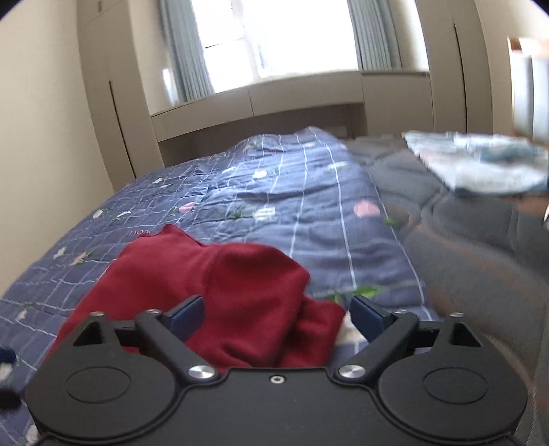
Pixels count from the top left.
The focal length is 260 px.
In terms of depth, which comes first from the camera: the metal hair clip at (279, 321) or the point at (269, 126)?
no metal hair clip in this image
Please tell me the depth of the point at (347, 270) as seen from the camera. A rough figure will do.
about 271 mm
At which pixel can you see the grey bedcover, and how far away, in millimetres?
(463, 247), 307 mm
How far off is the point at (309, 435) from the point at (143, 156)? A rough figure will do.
about 1963 mm
